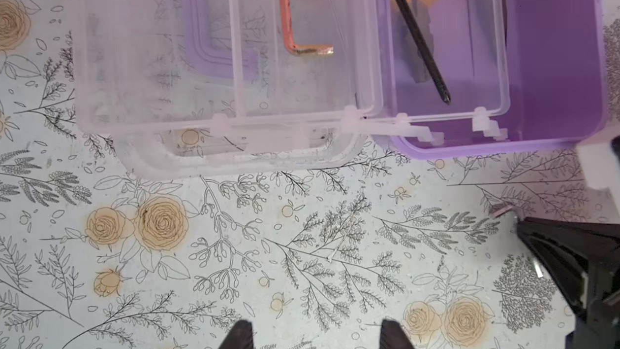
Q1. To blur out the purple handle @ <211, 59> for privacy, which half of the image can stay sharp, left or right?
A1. right

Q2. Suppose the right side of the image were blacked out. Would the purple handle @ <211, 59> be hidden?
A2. no

